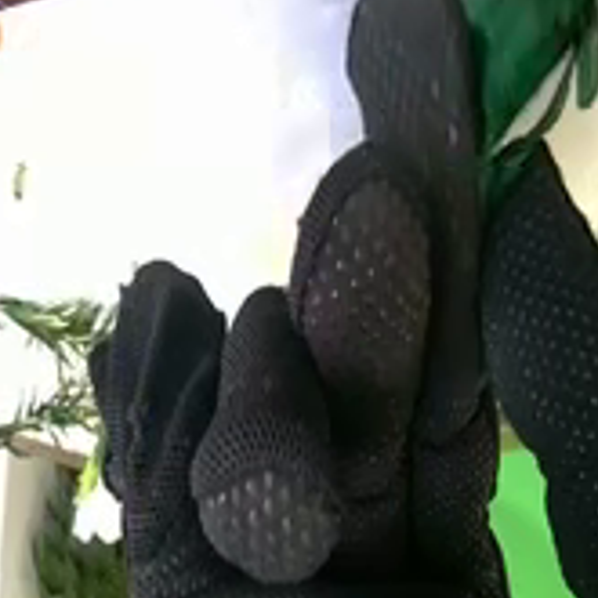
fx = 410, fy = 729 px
### Could you figure out which of point [56, 491] and point [530, 505] is farther away?
Point [56, 491].

### Could you figure out which of point [27, 512] and point [545, 552] is farther away?
Point [27, 512].

### Could you figure out which of point [512, 465] and point [9, 574] is farther away?
Point [9, 574].

### At what distance from the camera does point [103, 563] appear?
2.54 meters.

### Any idea how far point [545, 552] is from point [56, 491]?
2.80 meters.

